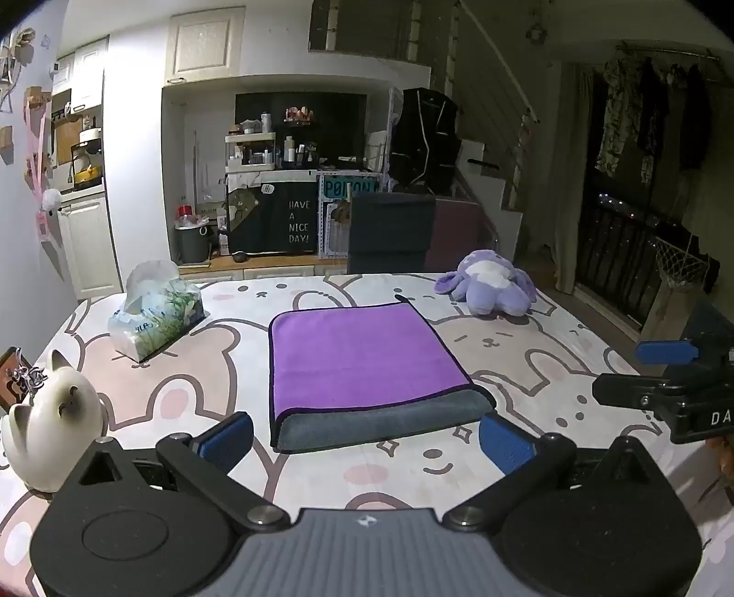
purple towel (x, y): (362, 353)
viewer distance to the bunny-print table at pixel (192, 381): 466 millimetres.
purple plush toy (x, y): (491, 283)
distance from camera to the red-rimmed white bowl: Not in the image.
tissue pack pixel: (153, 312)
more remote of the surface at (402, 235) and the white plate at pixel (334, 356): Not in this picture.
